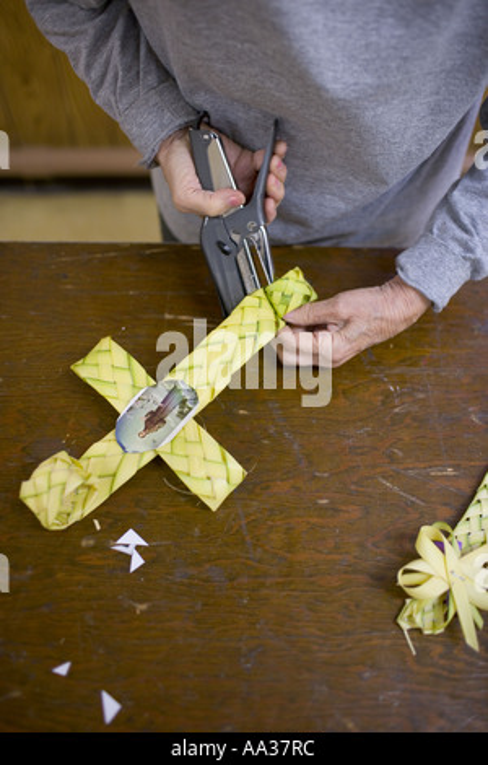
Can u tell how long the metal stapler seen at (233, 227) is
0.155 metres.
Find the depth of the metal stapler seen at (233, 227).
0.720 metres.
